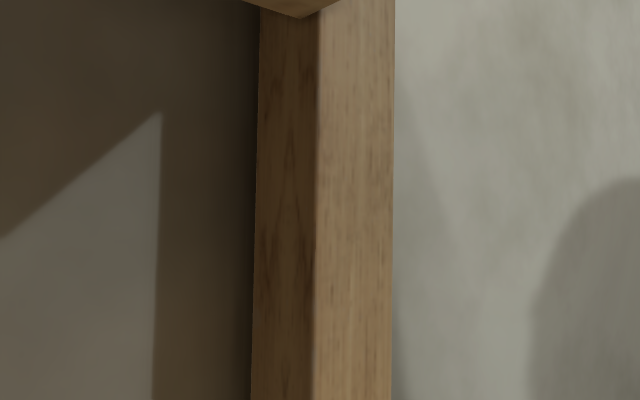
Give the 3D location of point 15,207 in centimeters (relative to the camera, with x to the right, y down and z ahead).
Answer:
(-18.1, 0.4, 33.3)

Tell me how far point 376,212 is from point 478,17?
37.3 centimetres

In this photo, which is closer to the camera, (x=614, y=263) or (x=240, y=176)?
(x=240, y=176)

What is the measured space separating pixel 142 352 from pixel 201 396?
0.192 ft

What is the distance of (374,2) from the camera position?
38.1 cm

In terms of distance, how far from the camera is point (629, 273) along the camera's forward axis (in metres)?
0.874

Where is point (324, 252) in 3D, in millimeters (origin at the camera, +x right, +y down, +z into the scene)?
(3, 32, 345)

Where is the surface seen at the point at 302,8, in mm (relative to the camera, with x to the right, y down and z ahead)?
(-11, -118, 346)

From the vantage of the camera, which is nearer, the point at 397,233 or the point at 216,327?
the point at 216,327

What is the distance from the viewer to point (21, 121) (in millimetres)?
337

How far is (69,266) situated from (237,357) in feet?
0.470

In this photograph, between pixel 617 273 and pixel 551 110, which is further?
pixel 617 273

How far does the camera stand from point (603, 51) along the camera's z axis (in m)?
0.844

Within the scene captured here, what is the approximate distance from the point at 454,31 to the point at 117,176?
0.406 metres

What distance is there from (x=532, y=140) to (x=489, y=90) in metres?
0.105

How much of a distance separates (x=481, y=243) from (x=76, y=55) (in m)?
0.455

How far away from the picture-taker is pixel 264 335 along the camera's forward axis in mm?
378

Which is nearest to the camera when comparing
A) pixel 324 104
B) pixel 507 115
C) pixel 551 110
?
pixel 324 104

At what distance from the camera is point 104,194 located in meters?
0.367

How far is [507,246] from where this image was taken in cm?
66.2

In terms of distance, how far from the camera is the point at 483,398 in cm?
62.2

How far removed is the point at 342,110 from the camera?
358 mm

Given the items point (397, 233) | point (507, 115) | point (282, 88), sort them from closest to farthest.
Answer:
1. point (282, 88)
2. point (397, 233)
3. point (507, 115)
